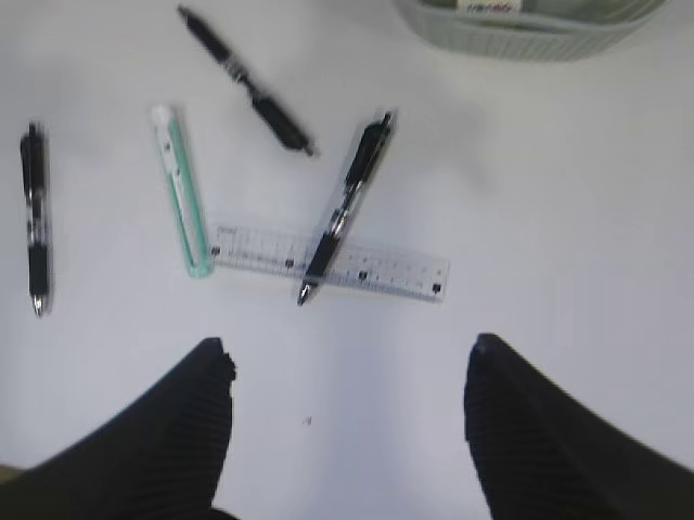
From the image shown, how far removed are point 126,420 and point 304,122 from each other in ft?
1.013

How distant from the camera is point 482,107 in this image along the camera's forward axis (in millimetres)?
354

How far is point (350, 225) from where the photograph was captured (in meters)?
0.365

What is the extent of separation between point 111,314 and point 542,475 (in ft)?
1.220

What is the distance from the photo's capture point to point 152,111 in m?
0.387

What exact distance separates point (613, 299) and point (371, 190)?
17.0cm

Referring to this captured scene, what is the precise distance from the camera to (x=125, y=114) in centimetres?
39.1

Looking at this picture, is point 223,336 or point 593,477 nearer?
point 593,477

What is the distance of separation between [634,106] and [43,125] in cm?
41.3

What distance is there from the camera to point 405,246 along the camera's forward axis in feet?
1.180

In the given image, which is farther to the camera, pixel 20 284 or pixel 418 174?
pixel 20 284

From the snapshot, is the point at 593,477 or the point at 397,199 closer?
the point at 593,477

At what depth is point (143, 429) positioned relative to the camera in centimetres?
8.0

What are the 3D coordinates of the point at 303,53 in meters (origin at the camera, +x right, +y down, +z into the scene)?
(-0.032, -0.130, 0.373)

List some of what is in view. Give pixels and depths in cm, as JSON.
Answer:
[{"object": "ruler", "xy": [380, 262], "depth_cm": 35.8}]

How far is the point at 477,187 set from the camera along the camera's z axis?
353 millimetres

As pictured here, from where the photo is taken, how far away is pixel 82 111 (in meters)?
0.397

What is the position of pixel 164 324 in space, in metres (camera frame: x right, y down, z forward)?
(-0.133, 0.061, 0.384)
